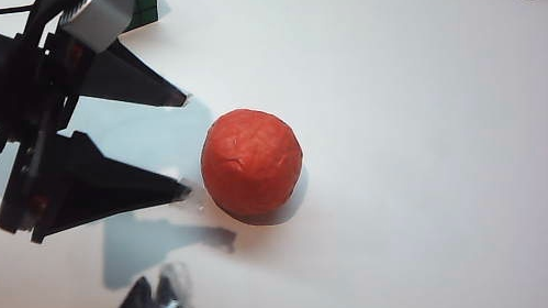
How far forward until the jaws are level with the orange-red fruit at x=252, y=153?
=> That'd be 19.3 centimetres.
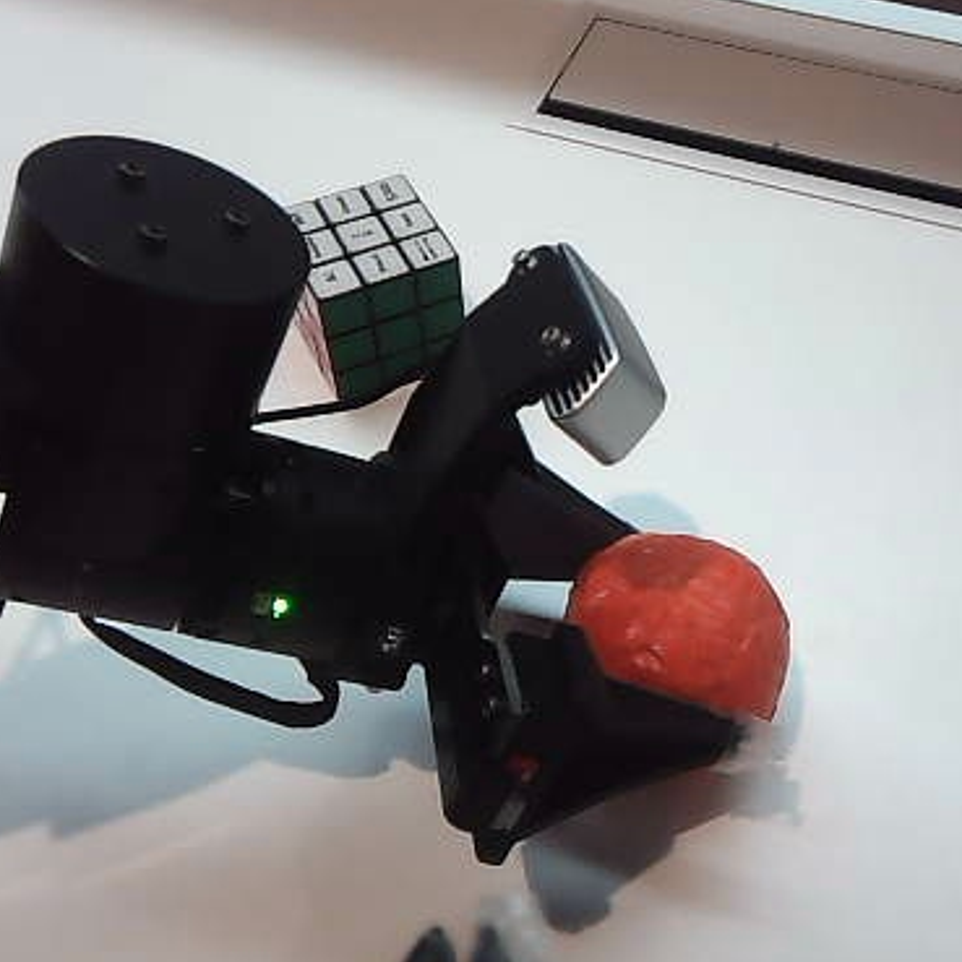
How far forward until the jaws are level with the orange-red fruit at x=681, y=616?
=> That'd be 20.4 centimetres.
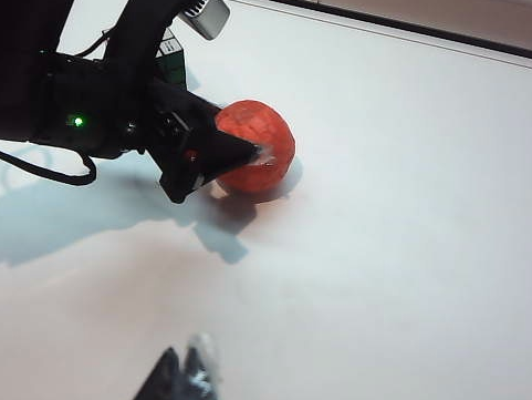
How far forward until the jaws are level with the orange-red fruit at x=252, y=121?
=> That'd be 27.3 centimetres.
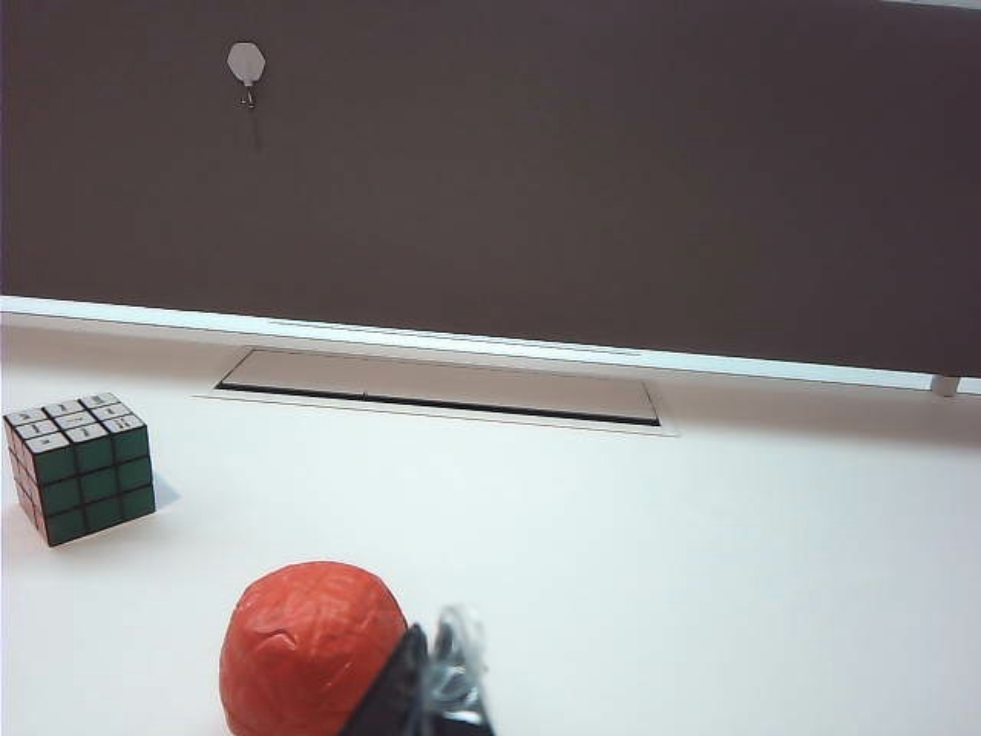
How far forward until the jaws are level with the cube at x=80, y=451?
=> That'd be 22.7 centimetres.
